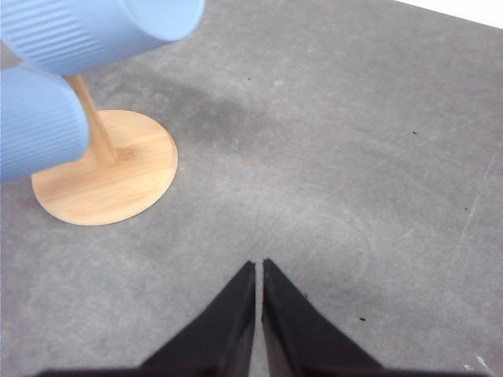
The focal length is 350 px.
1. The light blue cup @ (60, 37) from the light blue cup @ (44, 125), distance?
53 mm
